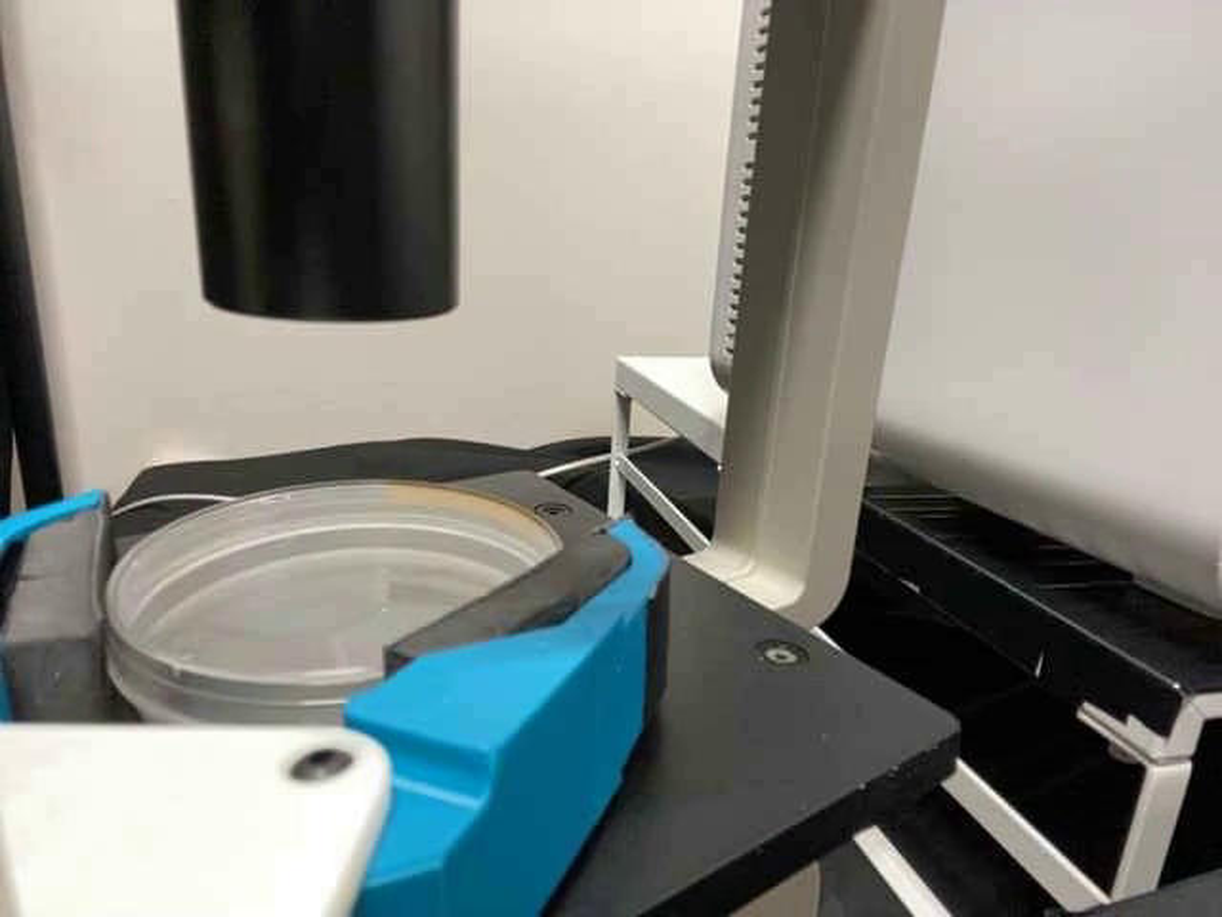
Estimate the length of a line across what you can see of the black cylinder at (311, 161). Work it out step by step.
Real span ≈ 4.3 cm
Opposite edges: (191, 161), (457, 161)
Apparent span = 457 − 191 = 266 px
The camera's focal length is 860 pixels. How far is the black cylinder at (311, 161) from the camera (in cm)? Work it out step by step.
Depth = focal length × real span ÷ apparent span = 860 × 4.3 ÷ 266 = 13.9 cm
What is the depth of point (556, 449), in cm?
89.8
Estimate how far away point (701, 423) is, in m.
0.55
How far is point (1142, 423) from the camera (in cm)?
27.0
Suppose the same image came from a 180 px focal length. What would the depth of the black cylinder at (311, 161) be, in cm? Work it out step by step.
Depth = focal length × real span ÷ apparent span = 180 × 4.3 ÷ 266 = 2.9 cm
